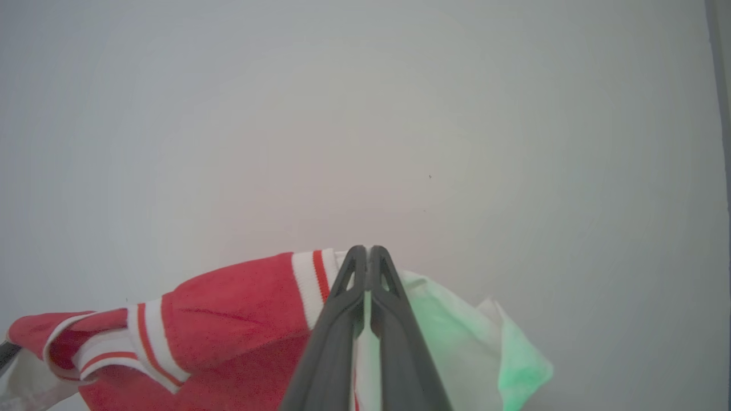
Say the depth of the spot at (678,244). Answer in a sentence.
Its depth is about 22.6 cm.
Say the depth of the spot at (664,212). Answer in a sentence.
Its depth is about 22.5 cm.
Say the depth of the spot at (676,182). Answer in a sentence.
Its depth is about 21.8 cm.
How far apart, point to point, are the spot at (678,244) and the spot at (664,212)? Tell me briefly.
3.2 cm
